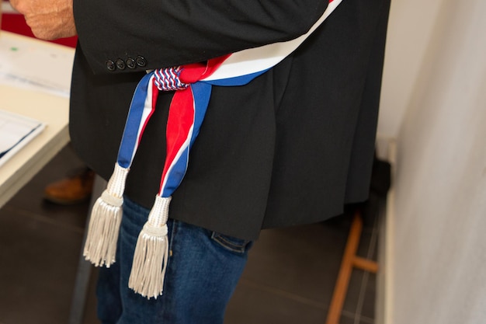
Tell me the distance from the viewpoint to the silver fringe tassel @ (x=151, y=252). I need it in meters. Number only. 1.26
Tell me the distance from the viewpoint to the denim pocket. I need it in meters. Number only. 1.33
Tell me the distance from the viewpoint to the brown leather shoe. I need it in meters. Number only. 2.49
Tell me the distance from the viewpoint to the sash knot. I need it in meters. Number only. 1.20
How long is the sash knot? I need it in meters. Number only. 0.05
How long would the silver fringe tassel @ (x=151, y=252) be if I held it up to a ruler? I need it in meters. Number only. 0.15
